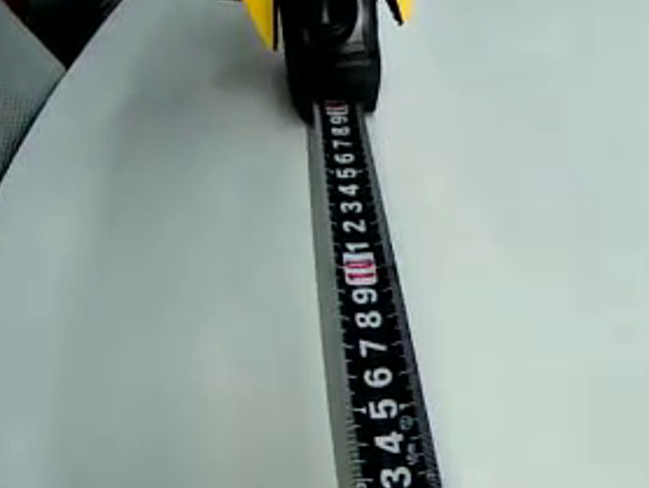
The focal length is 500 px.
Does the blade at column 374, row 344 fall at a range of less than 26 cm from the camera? yes
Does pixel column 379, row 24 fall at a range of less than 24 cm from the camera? no
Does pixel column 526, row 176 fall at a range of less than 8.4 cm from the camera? no
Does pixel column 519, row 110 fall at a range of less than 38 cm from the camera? yes
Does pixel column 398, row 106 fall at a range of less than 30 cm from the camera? yes
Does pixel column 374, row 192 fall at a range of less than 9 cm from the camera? no
